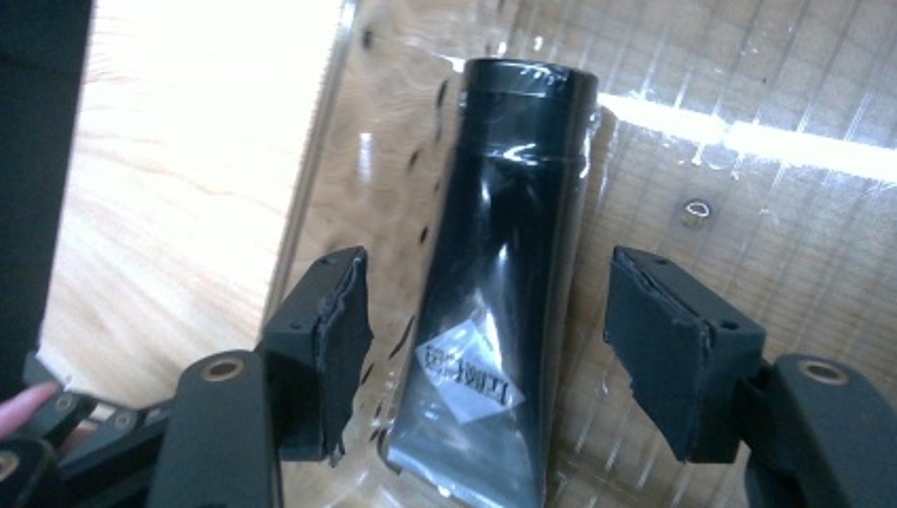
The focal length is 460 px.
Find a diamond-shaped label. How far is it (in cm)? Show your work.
Pixel: (460, 358)
Edge pixels: (445, 333), (491, 414)
Span in the image = sqrt((491 - 445)^2 + (414 - 333)^2) = 93 px
Physical span: about 2.9 cm
Distance = focal length * physical span / span in the image = 460 * 2.9 / 93 = 14.3 cm
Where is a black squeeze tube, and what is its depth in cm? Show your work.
Pixel: (496, 288)
Edge pixels: (430, 273), (566, 292)
Span in the image = sqrt((566 - 430)^2 + (292 - 273)^2) = 137 px
Physical span: about 4.1 cm
Distance = focal length * physical span / span in the image = 460 * 4.1 / 137 = 13.8 cm
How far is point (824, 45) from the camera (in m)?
0.119
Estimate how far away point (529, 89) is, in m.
0.119
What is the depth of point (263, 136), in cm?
20.6
